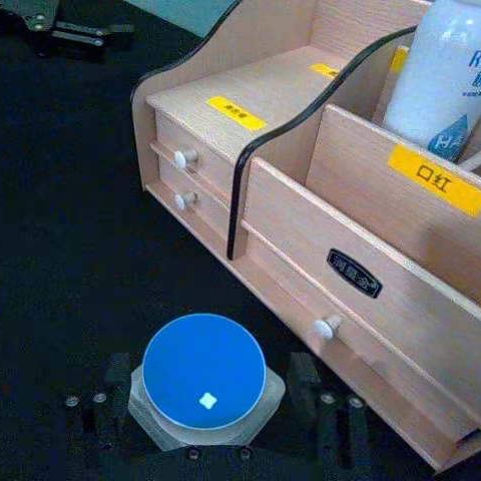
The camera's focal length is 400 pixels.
Input: Could you tell me the width of the lid at (204, 363) in centimetres? No need to be exact. Use a full sentence.
Output: The breadth of the lid at (204, 363) is about 5 centimeters.
